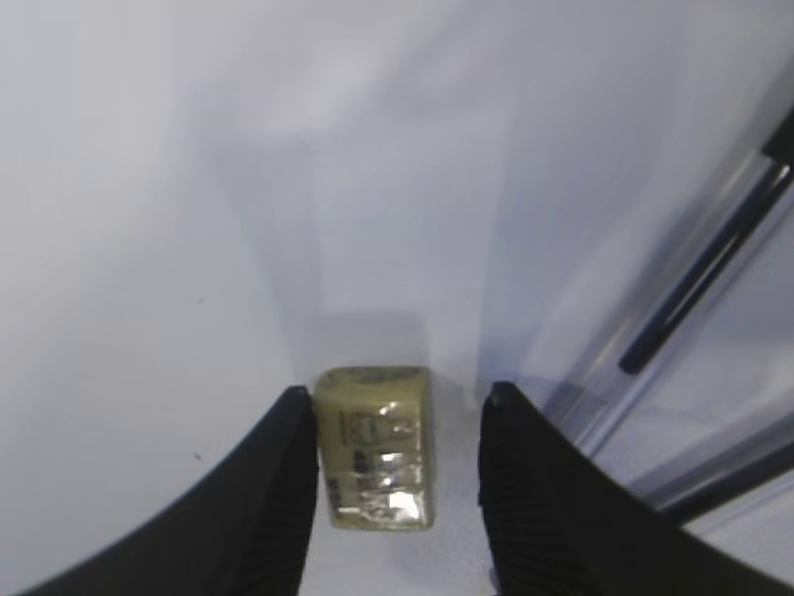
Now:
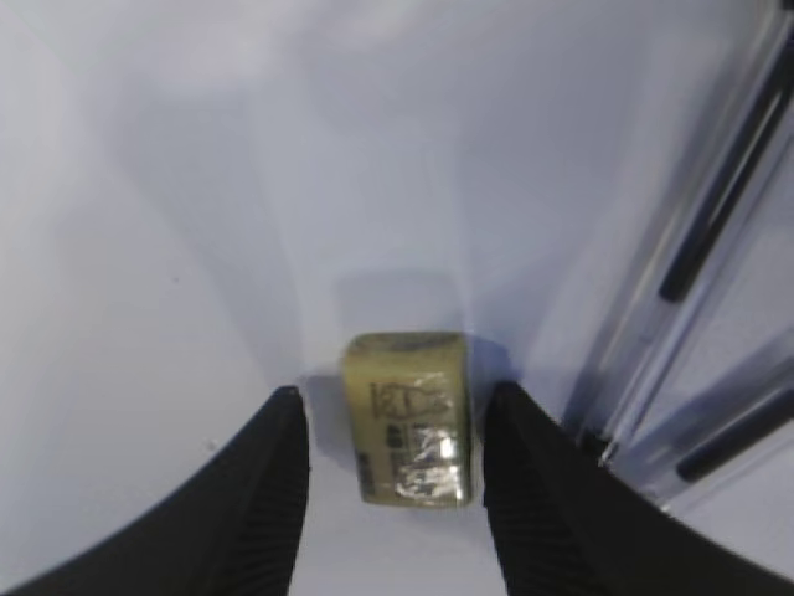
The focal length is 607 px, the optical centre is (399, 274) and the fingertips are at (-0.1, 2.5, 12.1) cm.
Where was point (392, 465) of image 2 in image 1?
[359, 489]
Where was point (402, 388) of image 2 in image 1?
[369, 417]
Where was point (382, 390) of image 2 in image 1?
[350, 418]
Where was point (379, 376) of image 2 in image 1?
[347, 405]
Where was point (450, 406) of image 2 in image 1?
[413, 433]
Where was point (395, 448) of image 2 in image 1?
[361, 474]
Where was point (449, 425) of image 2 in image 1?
[412, 451]
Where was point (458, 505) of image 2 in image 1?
[421, 529]
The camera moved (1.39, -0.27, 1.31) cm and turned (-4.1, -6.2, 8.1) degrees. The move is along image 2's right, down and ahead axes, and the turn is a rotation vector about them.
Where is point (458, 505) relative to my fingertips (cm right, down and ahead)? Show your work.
In image 1: (421, 529)
Lens distortion: small
Without the rotation = (421, 529) rotated by (4.1, 6.2, -8.1) degrees = (518, 472)
Shift in x = 518 - 458 = 60 px
Pixels from centre = 518 - 399 = 119 px
Depth = (focal length · move right - pixels from centre · move ahead) / shift = (607 · 1.39 - 119 · 1.31) / 60 = (843.73 - 155.89) / 60 = 687.84 / 60 = 11.5 cm
Right of the camera = (x - centre x) · depth / focal length = (458 - 399) · 11.5 / 607 = 1.1 cm
Down from the camera = (y - centre y) · depth / focal length = (505 - 274) · 11.5 / 607 = 4.4 cm
From the fingertips = (right, down, depth) - fingertips = (1.1, 4.4, 11.5) - (-0.1, 2.5, 12.1) = (1.2, 1.9, -0.6) cm
Between the fingers? maybe
